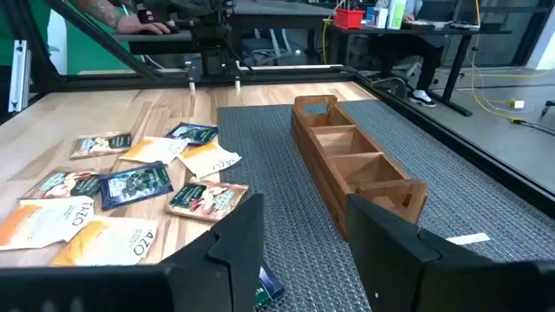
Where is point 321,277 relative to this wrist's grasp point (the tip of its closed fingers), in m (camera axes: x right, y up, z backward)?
(0.024, -0.086, -0.132)

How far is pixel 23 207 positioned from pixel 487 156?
1.909 ft

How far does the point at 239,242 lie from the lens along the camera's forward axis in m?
0.068

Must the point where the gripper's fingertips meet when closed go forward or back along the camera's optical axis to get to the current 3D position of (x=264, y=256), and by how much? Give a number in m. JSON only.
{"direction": "forward", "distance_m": 0.150}

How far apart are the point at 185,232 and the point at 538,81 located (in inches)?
199.05

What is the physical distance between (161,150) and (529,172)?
2.360 meters

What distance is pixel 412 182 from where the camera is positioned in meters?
0.257

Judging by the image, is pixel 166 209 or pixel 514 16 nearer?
pixel 166 209

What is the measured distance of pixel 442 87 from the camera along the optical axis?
10.931ft

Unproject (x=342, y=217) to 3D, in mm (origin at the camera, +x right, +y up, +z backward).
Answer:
(60, -59, -276)

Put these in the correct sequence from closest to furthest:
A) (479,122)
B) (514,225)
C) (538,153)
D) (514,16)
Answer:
1. (514,225)
2. (538,153)
3. (479,122)
4. (514,16)

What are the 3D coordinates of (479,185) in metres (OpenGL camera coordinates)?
(0.256, -0.037, -0.360)

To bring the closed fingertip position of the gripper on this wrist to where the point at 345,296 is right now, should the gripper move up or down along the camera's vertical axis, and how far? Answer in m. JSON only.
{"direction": "down", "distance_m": 0.095}

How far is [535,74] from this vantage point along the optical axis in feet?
13.236

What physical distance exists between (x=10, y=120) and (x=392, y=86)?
2.556ft

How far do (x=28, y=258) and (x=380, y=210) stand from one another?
1.025 ft

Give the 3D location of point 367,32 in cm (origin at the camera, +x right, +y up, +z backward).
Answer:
(67.2, 97.8, -219.0)

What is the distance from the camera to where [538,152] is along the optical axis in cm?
212.2

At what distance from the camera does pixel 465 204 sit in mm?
329

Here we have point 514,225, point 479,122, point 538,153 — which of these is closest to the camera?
point 514,225

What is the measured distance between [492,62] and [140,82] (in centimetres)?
484.8

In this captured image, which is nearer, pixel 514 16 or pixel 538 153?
pixel 538 153

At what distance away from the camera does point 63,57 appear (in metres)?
2.535

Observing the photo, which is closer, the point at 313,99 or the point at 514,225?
the point at 514,225

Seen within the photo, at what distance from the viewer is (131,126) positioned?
483 millimetres

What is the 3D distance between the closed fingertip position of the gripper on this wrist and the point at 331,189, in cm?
19.7

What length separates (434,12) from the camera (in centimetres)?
244.4
